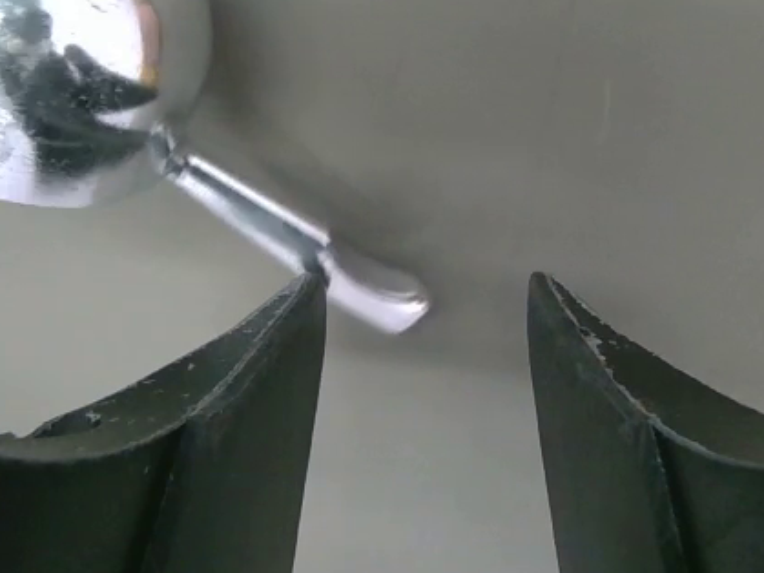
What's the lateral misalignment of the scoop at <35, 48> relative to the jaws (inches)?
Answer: Something like 2.4 in to the left.
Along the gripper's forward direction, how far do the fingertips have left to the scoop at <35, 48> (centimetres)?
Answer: Still 1.2 cm.
